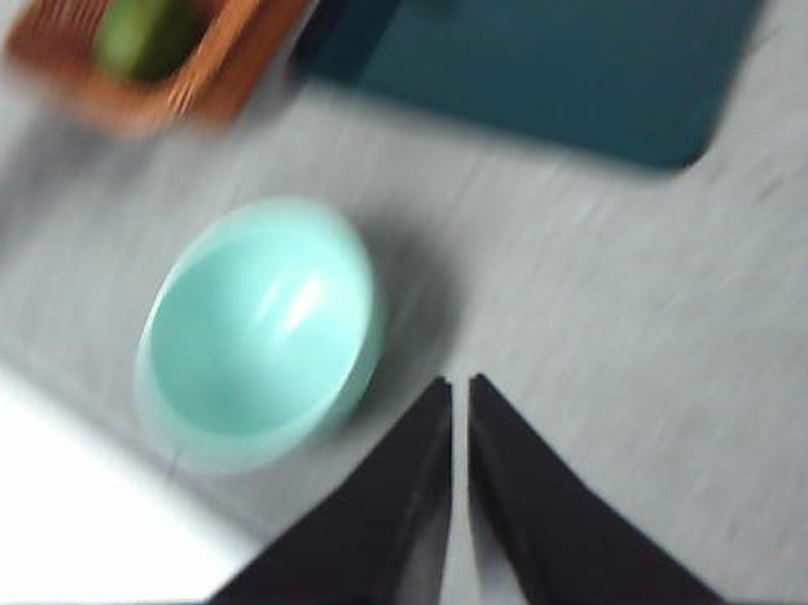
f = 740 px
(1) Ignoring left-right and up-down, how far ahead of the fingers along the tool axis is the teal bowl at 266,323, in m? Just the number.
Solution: 0.248
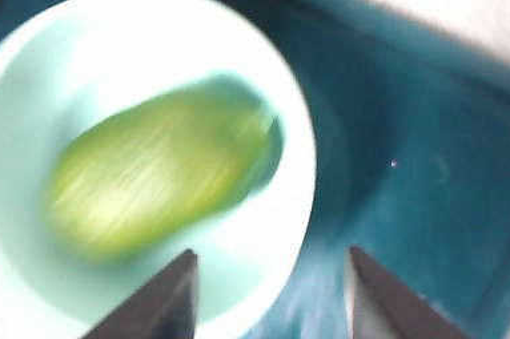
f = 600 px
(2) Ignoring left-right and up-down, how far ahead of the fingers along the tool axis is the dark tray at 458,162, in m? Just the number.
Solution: 0.096
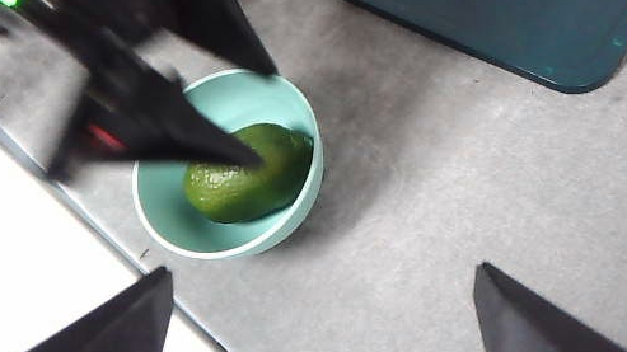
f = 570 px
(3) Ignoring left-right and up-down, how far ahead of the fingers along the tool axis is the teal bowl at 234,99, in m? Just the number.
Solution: 0.259
